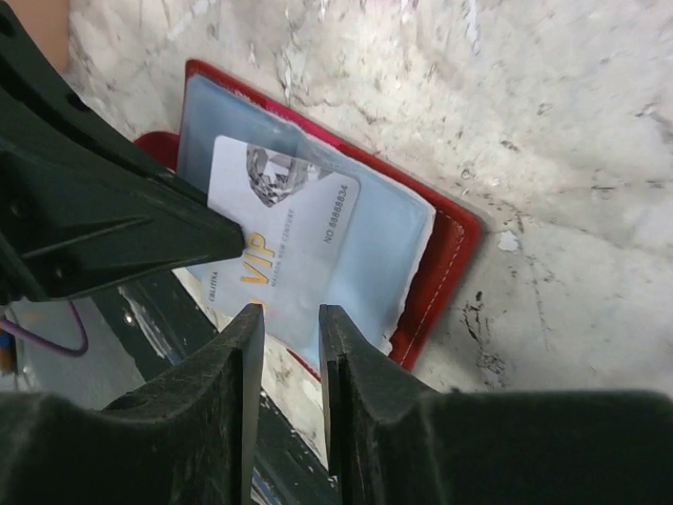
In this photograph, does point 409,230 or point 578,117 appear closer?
point 578,117

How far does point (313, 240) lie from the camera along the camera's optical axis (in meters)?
0.17

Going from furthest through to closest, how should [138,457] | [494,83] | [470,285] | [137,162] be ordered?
[137,162] > [470,285] > [494,83] > [138,457]

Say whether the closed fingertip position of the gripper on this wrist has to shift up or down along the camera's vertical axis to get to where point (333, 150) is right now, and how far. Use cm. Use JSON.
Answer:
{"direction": "up", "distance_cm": 5.5}

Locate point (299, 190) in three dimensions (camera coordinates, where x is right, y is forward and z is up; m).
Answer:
(-0.014, 0.167, 0.023)

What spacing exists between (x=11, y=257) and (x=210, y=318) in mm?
120

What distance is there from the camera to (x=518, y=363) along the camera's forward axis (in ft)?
0.46

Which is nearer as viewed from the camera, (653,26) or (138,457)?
(138,457)

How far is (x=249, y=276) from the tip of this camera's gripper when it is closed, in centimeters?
5.3

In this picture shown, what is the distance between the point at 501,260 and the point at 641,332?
0.127 ft

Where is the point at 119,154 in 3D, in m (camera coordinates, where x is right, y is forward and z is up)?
(-0.081, 0.165, 0.036)

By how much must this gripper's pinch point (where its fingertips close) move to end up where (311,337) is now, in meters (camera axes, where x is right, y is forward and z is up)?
(0.004, 0.043, -0.016)

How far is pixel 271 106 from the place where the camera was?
18.2 cm

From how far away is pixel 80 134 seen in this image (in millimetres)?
160

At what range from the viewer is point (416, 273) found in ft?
0.51

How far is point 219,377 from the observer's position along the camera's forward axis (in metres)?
0.08

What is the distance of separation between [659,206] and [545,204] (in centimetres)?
2.5

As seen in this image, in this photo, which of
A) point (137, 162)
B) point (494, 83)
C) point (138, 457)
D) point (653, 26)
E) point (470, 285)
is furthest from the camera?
point (137, 162)

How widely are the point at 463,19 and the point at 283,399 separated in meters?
0.19

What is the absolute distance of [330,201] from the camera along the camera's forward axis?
0.16m

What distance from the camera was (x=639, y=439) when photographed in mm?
33

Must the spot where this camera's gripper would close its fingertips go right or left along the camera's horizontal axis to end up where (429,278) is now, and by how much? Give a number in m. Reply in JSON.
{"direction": "right", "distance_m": 0.045}

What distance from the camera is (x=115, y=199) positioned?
16.2 centimetres

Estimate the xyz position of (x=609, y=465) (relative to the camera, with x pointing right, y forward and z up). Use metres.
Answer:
(0.018, 0.031, -0.014)

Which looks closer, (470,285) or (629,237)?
(629,237)

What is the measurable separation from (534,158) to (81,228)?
0.511 ft

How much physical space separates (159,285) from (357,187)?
197 mm
